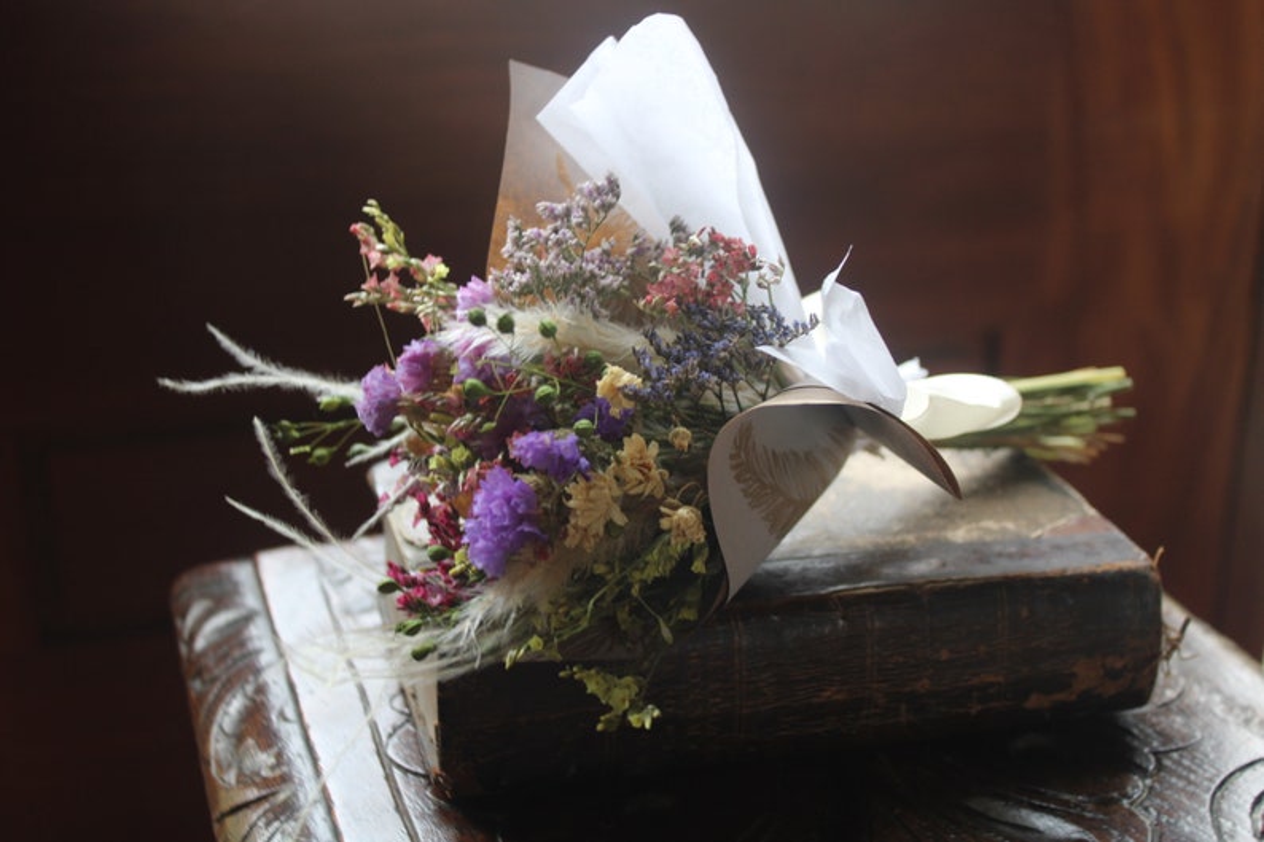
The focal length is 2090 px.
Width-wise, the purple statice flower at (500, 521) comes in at 2.4 centimetres.
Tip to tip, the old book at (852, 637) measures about 25.4 centimetres.
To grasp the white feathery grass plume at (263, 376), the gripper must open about 1.0 centimetres.
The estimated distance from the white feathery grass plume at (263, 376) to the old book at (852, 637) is 23.8 centimetres.
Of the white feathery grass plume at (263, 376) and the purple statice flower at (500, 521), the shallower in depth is the purple statice flower.
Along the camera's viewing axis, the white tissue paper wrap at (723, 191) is 70.5 centimetres out.
